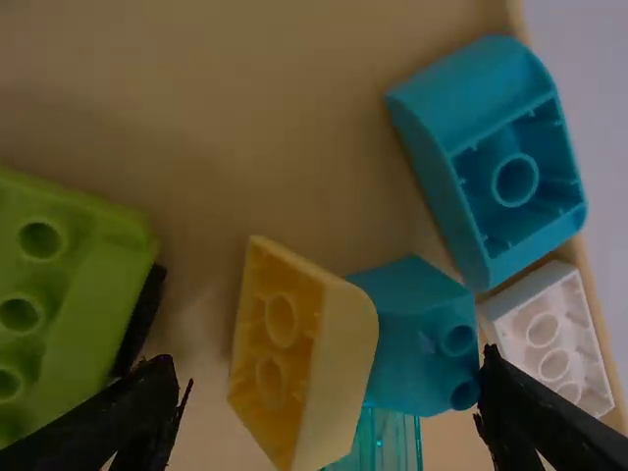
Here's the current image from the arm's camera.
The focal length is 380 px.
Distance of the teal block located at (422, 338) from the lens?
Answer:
8.9 centimeters
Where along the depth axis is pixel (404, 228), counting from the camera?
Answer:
11.4 centimeters
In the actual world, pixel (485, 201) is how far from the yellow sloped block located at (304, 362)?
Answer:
6.0 centimeters
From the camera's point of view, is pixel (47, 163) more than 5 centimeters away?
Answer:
Yes
